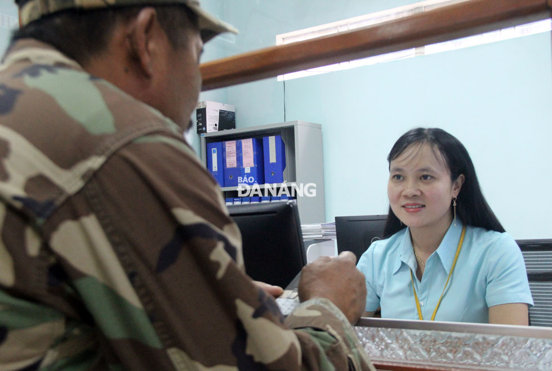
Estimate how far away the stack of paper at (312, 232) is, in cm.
140.1
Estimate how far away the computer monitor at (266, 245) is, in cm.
87.0
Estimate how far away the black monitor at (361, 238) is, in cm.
167.8
